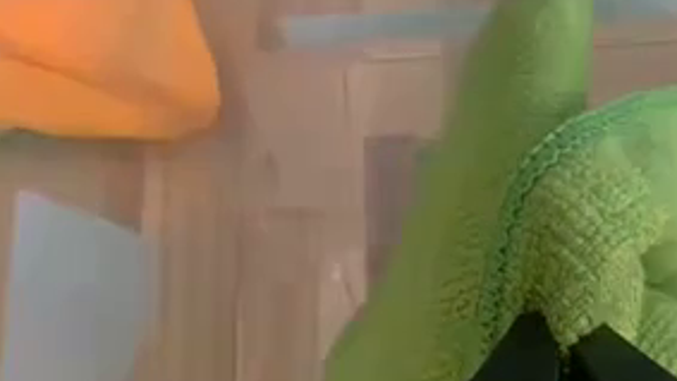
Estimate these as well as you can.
- How far from the spot at (151, 113) is the spot at (379, 15)? Use mm. Reply in plain English.
- approx 97 millimetres
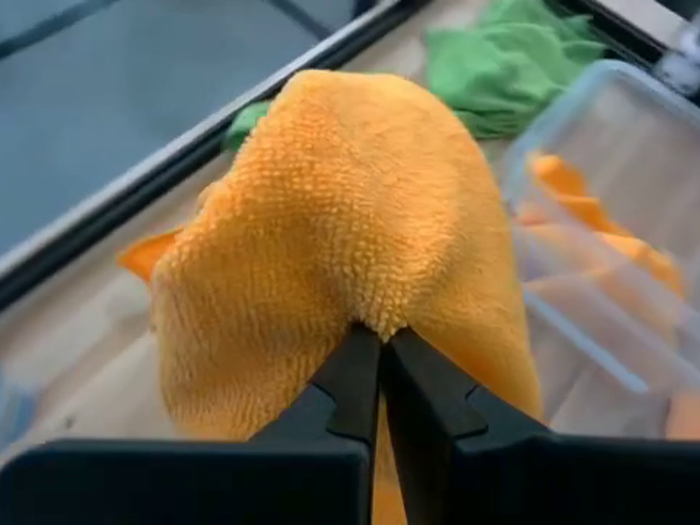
- How far from the spot at (441, 363) is the spot at (181, 280)? Use mm. Reply in plain English.
- approx 58 millimetres
